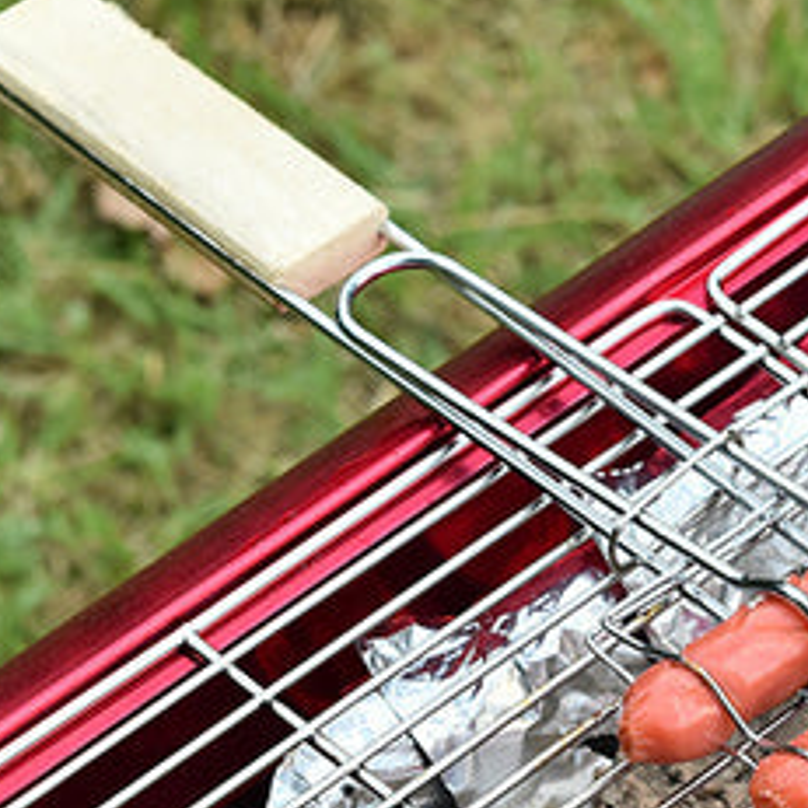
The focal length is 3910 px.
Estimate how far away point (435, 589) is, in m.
1.04
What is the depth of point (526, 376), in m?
1.06
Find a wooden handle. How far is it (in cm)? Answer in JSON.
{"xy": [180, 138], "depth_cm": 102.5}
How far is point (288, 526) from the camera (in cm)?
102.7
